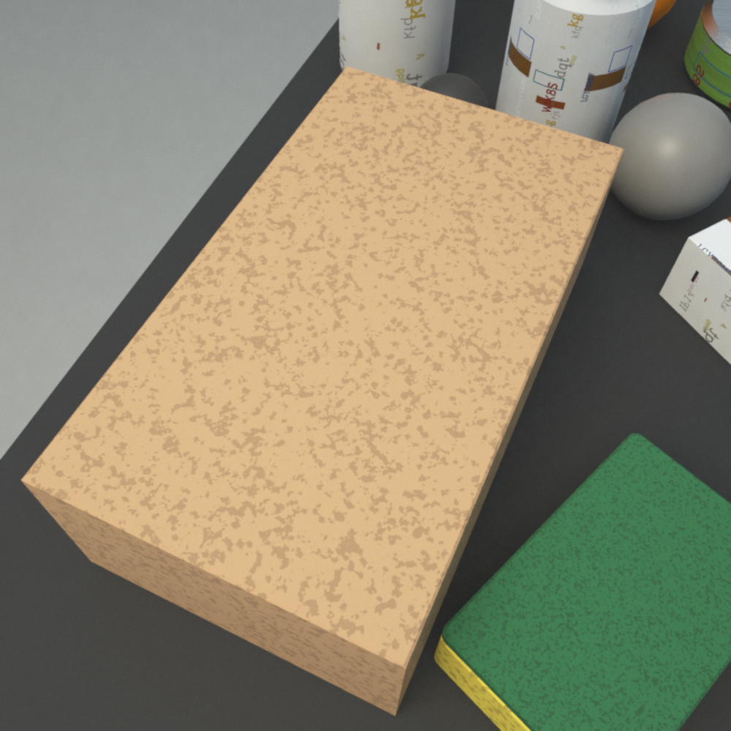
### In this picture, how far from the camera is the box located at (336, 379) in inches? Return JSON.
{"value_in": 9.4}

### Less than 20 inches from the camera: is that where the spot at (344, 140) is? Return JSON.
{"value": true}

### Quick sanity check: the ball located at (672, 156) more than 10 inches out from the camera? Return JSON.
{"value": true}

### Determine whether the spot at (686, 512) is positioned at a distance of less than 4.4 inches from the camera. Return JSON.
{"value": false}

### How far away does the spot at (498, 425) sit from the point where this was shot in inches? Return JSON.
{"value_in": 9.0}

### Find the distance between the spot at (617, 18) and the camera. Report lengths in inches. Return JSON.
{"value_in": 12.5}

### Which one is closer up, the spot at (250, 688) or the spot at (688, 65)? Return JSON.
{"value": "spot at (250, 688)"}

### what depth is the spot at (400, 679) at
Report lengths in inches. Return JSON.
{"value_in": 8.0}

